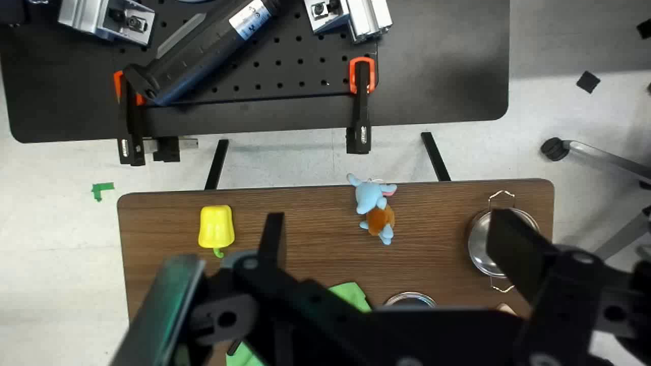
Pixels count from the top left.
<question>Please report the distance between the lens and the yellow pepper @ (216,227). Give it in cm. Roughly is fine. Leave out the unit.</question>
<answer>52</answer>
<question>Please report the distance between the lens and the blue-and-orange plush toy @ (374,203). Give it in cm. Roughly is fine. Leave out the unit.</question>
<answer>52</answer>
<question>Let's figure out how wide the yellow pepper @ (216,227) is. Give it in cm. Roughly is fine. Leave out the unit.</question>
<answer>5</answer>
